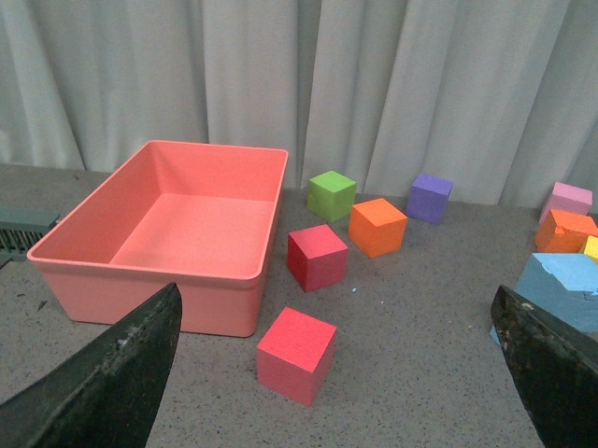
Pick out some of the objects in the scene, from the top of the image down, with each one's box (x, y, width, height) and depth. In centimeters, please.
1. pink plastic bin: [28, 141, 260, 196]; 63.0 cm
2. green cube: [307, 171, 50, 51]; 62.5 cm
3. purple cube: [406, 173, 47, 51]; 64.1 cm
4. pink cube: [539, 182, 53, 41]; 63.6 cm
5. orange cube: [349, 198, 58, 60]; 53.4 cm
6. gray metal object: [0, 207, 59, 54]; 54.3 cm
7. orange cube: [535, 209, 63, 44]; 56.1 cm
8. pink cube: [287, 224, 62, 68]; 47.0 cm
9. yellow cube: [579, 235, 19, 28]; 51.2 cm
10. light blue cube: [514, 253, 84, 79]; 35.5 cm
11. pink cube: [257, 307, 79, 99]; 34.3 cm

